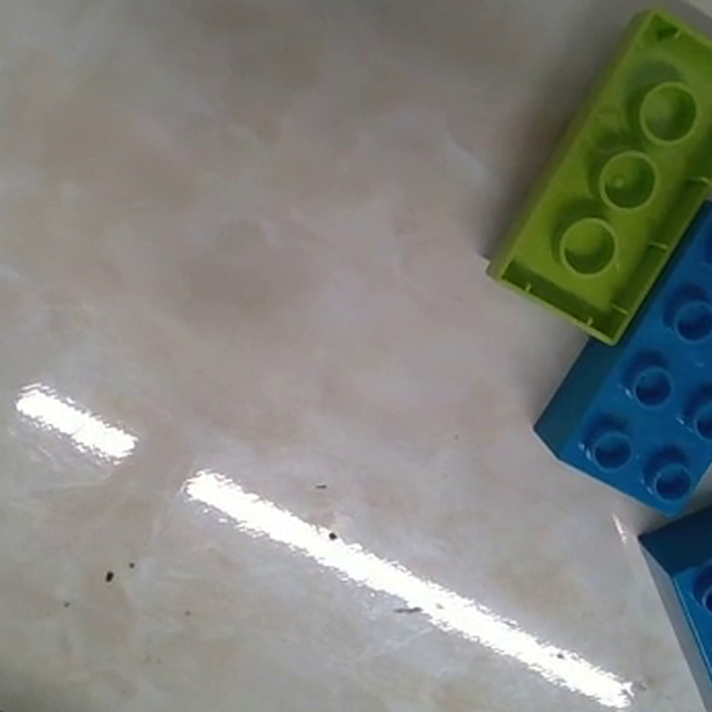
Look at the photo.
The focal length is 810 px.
### Which way should I slide the crop box to centre the blue brick at pixel (643, 410), right or left?
right

### Turn the image a quarter turn counterclockwise. Which of the lime green plastic brick at pixel (671, 112) or the blue brick at pixel (643, 410) would then be further right?
the blue brick

### Suppose the image were accidentally flipped top-to-bottom. On which side of centre would the lime green plastic brick at pixel (671, 112) then be, right or left?
right

### If you cut the picture in two and binned the half with the lime green plastic brick at pixel (671, 112), which half, right or left, did you bin?
right

